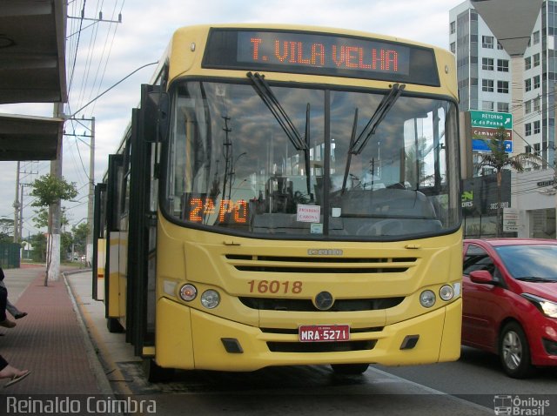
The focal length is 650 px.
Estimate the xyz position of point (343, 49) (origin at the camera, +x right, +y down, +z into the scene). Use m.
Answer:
(0.63, -1.53, 6.30)

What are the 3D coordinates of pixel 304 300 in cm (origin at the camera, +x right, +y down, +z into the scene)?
(22, 80, 568)

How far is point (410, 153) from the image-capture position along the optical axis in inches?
250

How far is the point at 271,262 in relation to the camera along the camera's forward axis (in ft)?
18.4

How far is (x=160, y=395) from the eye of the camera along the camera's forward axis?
6.77 meters

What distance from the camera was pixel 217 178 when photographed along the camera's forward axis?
5.77m

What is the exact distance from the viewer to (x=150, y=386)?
23.6ft

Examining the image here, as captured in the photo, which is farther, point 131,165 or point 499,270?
point 499,270

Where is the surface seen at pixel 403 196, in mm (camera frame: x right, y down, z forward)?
(1185, -112, 6207)

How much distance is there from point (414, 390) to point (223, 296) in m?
2.84

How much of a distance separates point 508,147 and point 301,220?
113 ft

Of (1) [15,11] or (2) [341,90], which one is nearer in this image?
(2) [341,90]

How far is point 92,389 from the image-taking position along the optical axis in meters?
6.61

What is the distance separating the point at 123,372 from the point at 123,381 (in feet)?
1.98

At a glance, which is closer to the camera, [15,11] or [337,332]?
[337,332]

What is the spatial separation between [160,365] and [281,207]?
1726 mm

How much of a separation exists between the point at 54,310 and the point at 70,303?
2.31m

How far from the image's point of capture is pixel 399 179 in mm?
6238

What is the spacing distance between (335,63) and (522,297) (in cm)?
371

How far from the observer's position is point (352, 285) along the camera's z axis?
226 inches

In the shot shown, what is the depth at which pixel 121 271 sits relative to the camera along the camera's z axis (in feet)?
25.7
